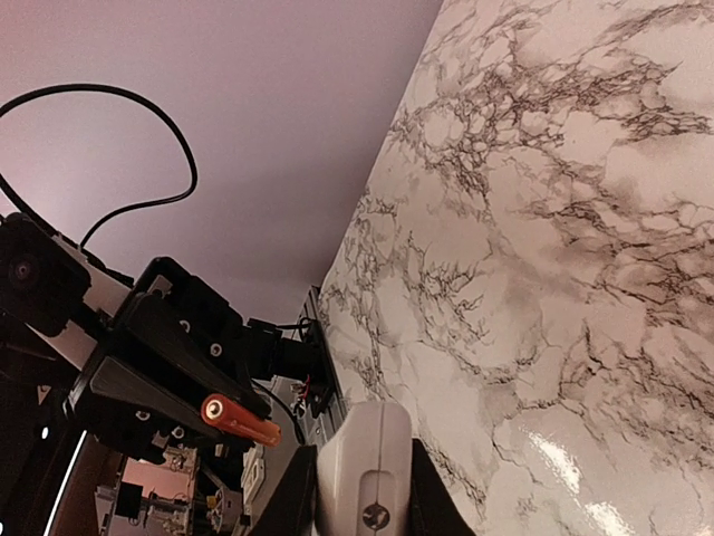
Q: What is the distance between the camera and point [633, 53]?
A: approx. 18.7cm
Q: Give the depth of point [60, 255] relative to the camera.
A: approx. 12.5cm
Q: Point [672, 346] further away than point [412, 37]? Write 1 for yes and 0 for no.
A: 0
